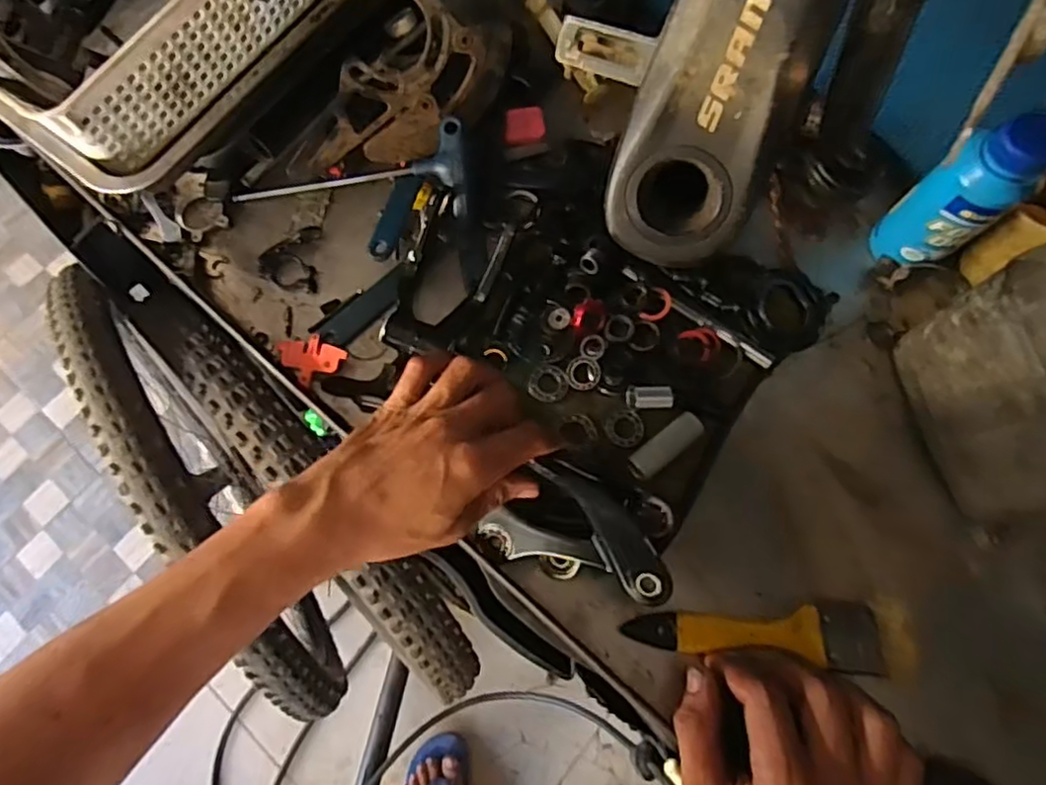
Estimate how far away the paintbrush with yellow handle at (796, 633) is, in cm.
40.6
